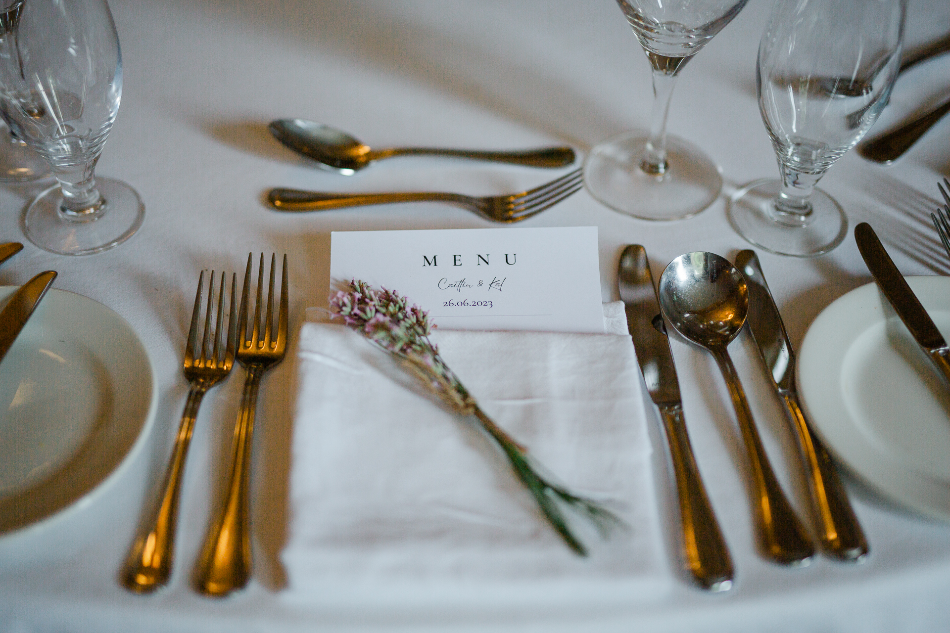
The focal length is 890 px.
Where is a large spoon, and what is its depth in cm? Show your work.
Position in the image: (713, 327)
Opposite edges: (690, 252), (793, 563)
Span in pixels = √((793 − 690)² + (563 − 252)²) = 328 px
Real span ≈ 16.6 cm
Distance from the camera = focal length × real span ÷ span in pixels = 890 × 16.6 ÷ 328 = 45.0 cm
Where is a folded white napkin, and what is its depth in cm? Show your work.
Position in the image: (452, 474)
Opposite edges: (290, 477), (649, 452)
Span in pixels = √((649 − 290)² + (477 − 452)²) = 360 px
Real span ≈ 15.5 cm
Distance from the camera = focal length × real span ÷ span in pixels = 890 × 15.5 ÷ 360 = 38.3 cm
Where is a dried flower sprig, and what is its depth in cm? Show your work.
Position in the image: (447, 385)
Opposite edges: (350, 283), (603, 533)
Span in pixels = √((603 − 350)² + (533 − 283)²) = 356 px
Real span ≈ 16.3 cm
Distance from the camera = focal length × real span ÷ span in pixels = 890 × 16.3 ÷ 356 = 40.8 cm
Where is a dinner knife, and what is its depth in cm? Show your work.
Position in the image: (674, 423)
Opposite edges: (628, 247), (716, 588)
Span in pixels = √((716 − 628)² + (588 − 247)²) = 352 px
Real span ≈ 16.5 cm
Distance from the camera = focal length × real span ÷ span in pixels = 890 × 16.5 ÷ 352 = 41.7 cm
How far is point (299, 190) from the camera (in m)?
0.541
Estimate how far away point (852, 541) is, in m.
0.371
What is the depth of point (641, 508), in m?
0.371
